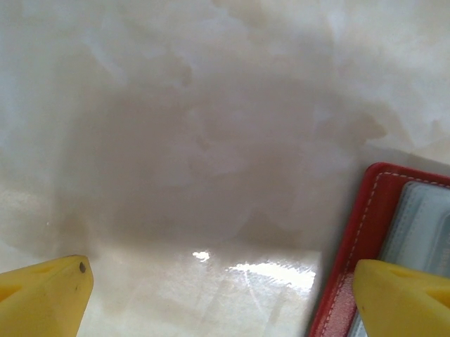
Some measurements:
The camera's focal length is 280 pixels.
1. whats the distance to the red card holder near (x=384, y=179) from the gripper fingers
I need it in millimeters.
65 millimetres
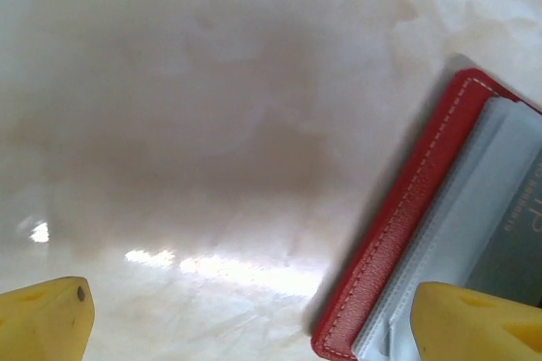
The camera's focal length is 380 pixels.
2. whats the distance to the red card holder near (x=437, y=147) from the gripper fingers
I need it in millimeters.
73 millimetres
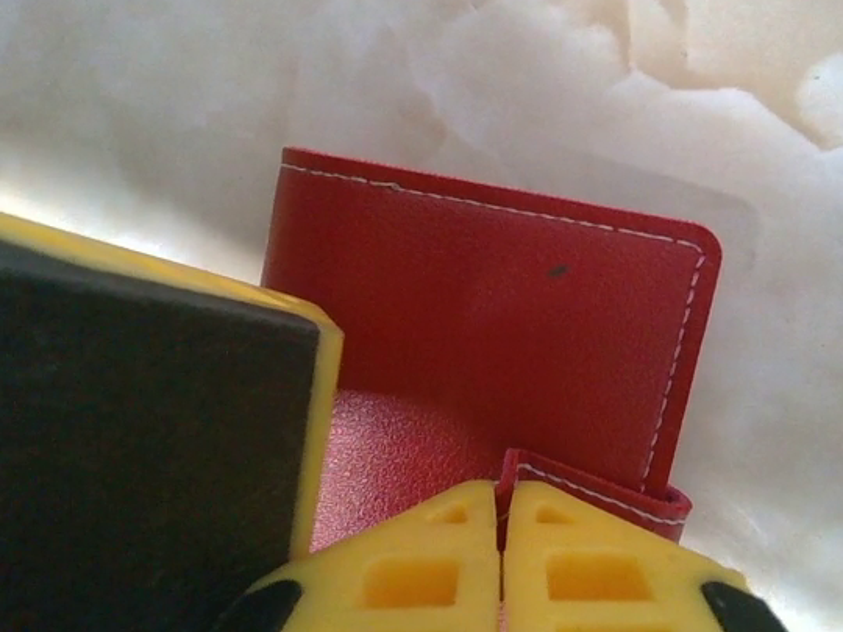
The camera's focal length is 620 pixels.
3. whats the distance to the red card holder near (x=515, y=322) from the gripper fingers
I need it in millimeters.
30 millimetres
